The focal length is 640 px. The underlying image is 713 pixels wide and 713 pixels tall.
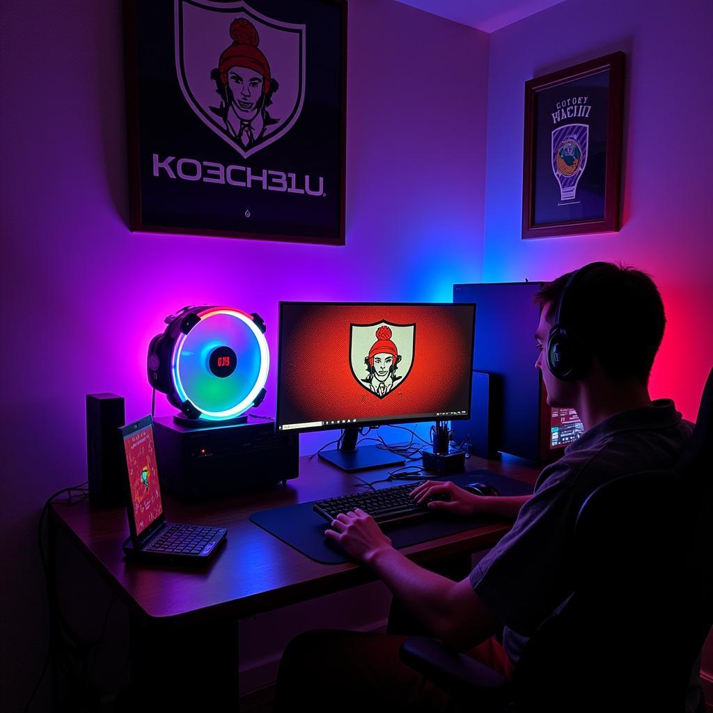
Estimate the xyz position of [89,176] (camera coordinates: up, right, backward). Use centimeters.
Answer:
(49, -73, -174)

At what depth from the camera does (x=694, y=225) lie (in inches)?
77.5

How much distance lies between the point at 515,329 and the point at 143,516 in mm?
1314

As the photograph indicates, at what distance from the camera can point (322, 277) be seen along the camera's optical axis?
7.22 ft

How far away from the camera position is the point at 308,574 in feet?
4.04

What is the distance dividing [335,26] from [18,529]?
71.4 inches

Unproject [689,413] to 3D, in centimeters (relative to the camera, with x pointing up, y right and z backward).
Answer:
(-18, 106, -204)

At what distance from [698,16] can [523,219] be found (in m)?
0.83

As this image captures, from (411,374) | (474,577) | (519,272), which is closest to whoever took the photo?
(474,577)

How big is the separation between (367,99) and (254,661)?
197 cm

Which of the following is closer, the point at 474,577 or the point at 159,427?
the point at 474,577

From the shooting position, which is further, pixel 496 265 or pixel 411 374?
pixel 496 265

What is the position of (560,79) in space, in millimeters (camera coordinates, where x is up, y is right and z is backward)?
(1002, 738, -2303)

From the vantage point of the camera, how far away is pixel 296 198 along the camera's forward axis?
2.09m

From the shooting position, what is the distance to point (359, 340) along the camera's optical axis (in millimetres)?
1938

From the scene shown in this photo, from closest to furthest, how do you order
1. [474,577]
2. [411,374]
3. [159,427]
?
[474,577] < [159,427] < [411,374]

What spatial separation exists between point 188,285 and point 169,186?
0.29 m

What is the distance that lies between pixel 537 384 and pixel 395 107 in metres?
1.14

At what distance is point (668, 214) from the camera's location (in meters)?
2.04

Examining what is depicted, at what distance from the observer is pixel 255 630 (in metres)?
2.13

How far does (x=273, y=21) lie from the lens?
1986 mm

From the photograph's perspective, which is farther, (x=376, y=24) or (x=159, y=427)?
(x=376, y=24)

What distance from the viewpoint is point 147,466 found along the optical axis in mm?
1435
